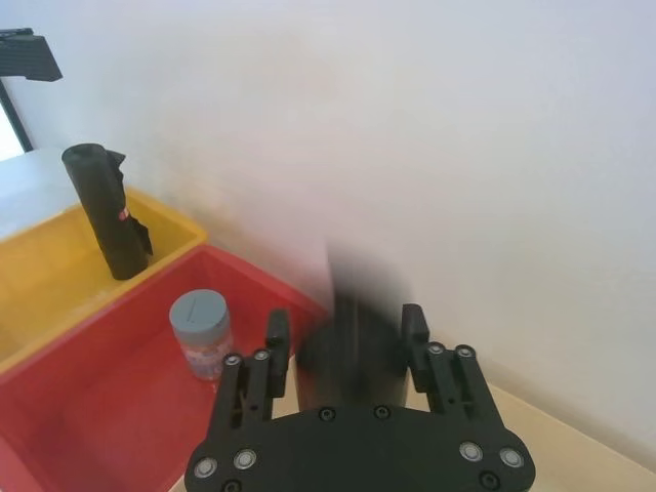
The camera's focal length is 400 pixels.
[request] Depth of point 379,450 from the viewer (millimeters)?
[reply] 102 millimeters
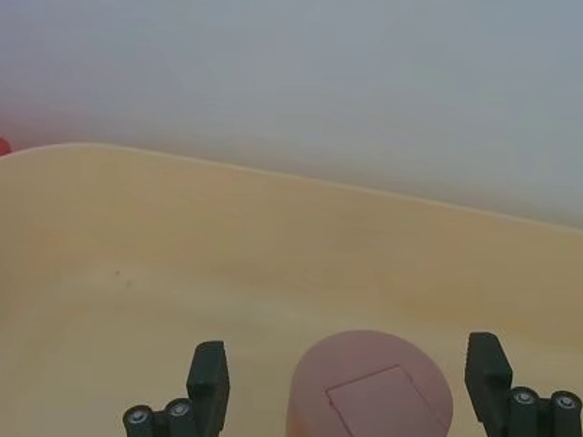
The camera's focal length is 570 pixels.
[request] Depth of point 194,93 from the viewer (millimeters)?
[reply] 283 millimeters
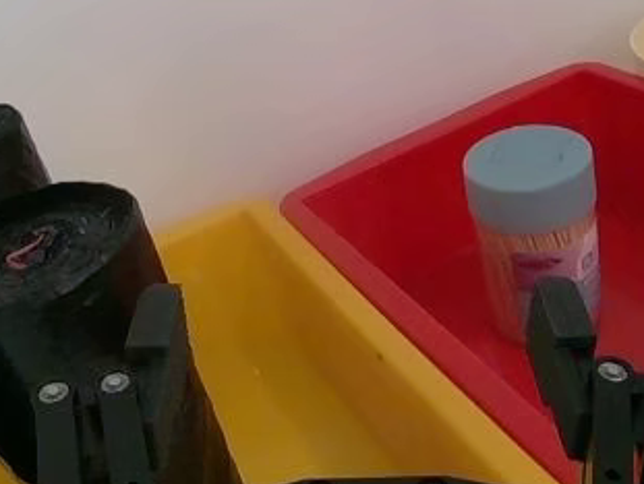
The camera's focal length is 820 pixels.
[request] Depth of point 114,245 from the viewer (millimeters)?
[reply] 168 millimeters
